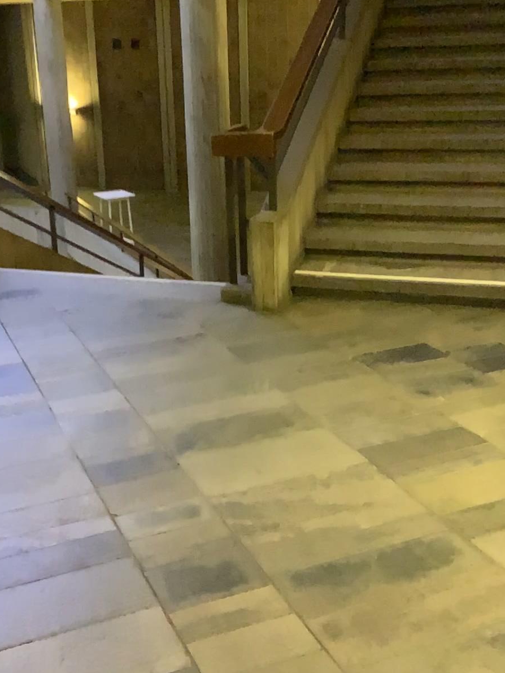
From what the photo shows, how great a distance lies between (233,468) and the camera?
307cm

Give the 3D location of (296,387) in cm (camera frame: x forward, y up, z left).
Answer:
(371, -21, -18)

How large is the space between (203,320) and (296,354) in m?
0.67

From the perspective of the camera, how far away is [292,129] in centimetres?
487

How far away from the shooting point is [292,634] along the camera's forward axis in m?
2.24

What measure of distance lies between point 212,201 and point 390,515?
249cm

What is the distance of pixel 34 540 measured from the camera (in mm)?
2651

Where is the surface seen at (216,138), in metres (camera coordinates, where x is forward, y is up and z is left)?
(4.54, 1.01, 0.18)

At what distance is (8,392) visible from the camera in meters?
3.70

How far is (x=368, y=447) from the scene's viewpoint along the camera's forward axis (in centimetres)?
319

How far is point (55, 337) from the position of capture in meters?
4.33

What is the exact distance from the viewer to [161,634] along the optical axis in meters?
2.25

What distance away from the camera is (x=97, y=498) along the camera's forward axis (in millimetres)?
2887

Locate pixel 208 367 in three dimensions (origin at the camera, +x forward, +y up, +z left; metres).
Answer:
(3.94, -0.13, 0.20)

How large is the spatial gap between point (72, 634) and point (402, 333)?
2.47 metres
